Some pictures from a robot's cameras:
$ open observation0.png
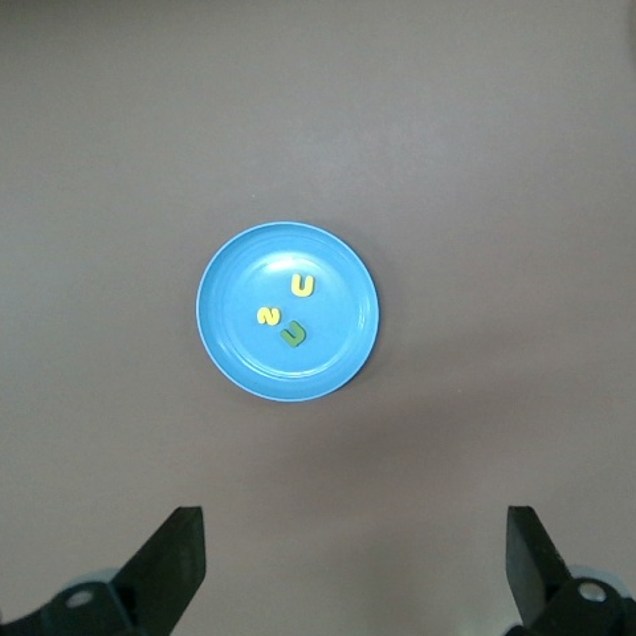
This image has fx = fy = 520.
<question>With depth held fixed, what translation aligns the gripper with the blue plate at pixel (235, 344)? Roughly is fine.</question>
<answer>16 cm to the left, 0 cm up</answer>
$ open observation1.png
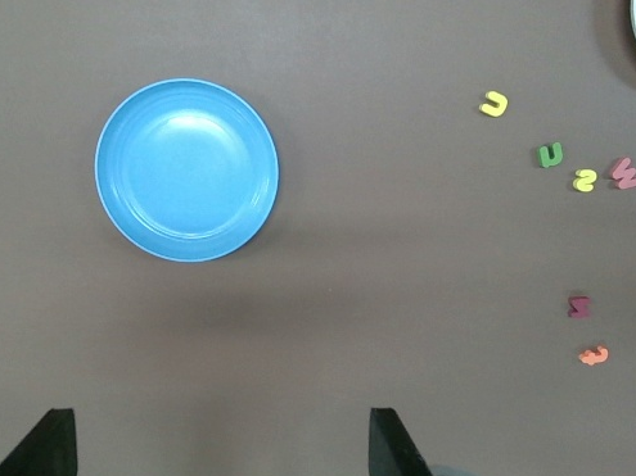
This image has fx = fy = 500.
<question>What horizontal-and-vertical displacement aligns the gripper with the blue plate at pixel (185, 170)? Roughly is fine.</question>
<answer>7 cm to the left, 10 cm up</answer>
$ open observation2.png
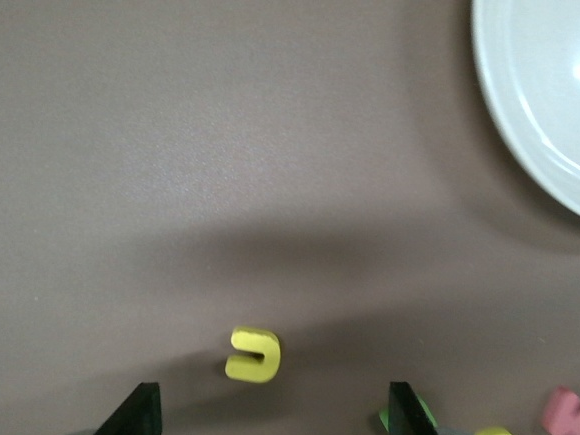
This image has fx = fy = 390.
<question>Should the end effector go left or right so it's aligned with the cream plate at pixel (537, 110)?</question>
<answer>right</answer>
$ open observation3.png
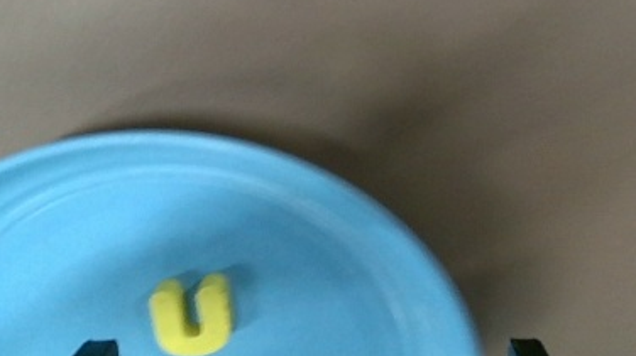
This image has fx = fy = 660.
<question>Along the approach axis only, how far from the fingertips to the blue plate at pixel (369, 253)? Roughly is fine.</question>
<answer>3 cm</answer>
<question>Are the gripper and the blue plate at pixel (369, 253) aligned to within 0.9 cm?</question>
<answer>no</answer>
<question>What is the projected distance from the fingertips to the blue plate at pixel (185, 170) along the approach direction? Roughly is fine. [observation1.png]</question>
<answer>39 cm</answer>
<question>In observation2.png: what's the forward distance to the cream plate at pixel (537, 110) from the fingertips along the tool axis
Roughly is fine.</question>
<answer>3 cm</answer>
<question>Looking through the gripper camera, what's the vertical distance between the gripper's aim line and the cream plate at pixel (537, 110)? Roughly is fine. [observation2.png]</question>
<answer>12 cm up</answer>
